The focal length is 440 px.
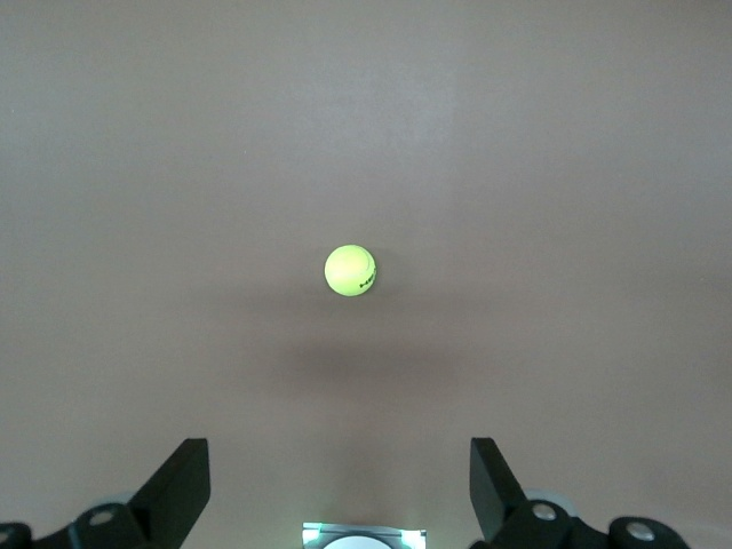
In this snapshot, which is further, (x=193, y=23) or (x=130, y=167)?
(x=130, y=167)

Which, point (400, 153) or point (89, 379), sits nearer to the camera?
point (400, 153)

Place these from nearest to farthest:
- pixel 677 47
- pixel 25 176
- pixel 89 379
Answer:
pixel 677 47, pixel 25 176, pixel 89 379

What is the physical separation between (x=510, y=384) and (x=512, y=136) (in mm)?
344

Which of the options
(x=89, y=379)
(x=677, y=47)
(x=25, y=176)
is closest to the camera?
(x=677, y=47)

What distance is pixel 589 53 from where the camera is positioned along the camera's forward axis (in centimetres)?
54.4

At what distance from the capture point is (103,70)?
1.850ft

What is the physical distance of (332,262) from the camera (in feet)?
1.826

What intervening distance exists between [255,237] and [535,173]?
38.2 centimetres

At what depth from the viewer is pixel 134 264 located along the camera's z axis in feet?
2.022

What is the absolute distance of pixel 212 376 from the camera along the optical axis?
2.128 ft

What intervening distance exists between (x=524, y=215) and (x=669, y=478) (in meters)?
0.464

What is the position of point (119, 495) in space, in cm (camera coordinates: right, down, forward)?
(-39.3, 34.0, 69.0)

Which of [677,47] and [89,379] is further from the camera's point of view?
[89,379]

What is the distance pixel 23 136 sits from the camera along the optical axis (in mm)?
584

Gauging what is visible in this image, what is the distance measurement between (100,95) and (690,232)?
2.618ft

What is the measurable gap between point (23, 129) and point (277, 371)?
1.535ft

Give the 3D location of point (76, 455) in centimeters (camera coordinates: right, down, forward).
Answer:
(-45.6, 27.4, 68.3)

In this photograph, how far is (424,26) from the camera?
0.543 metres

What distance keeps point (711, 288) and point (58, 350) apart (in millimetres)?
932

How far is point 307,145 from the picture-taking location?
0.577 metres

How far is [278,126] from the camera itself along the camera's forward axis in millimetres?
573

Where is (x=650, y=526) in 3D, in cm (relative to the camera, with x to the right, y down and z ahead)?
(6.1, 5.3, 9.5)
